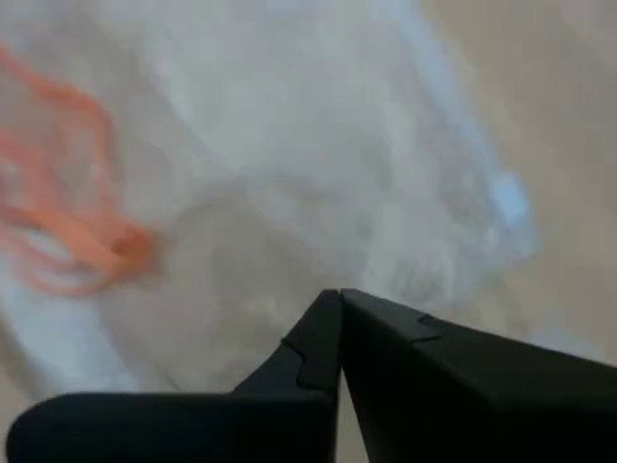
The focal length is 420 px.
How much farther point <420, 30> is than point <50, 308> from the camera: 0.02 metres.
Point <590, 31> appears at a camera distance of 0.15 metres.
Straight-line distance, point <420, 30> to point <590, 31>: 0.06 metres.
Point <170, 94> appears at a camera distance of 0.13 metres.
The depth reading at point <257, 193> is 0.13 metres.
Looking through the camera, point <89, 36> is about 0.13 metres away.
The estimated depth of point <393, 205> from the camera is 0.13 metres.
